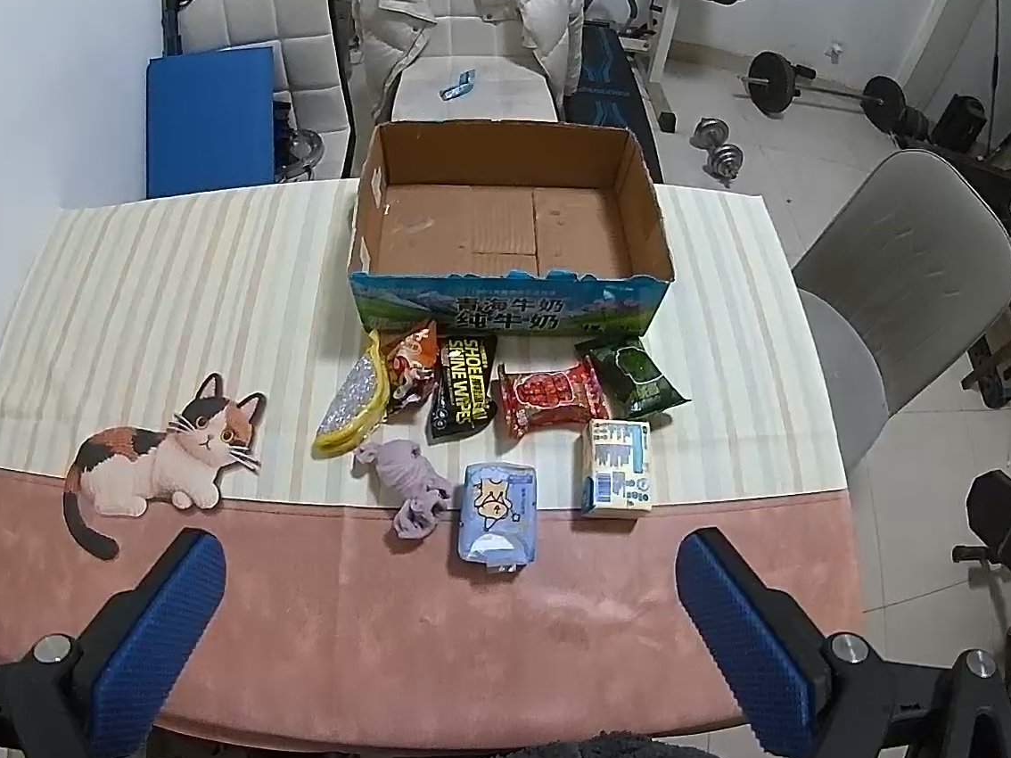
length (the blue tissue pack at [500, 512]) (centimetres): 11
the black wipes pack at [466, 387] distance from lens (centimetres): 58
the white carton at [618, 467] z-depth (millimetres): 519
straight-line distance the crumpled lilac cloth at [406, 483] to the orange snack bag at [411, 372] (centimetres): 12
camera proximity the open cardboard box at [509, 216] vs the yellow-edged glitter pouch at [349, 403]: yellow-edged glitter pouch
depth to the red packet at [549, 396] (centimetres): 57
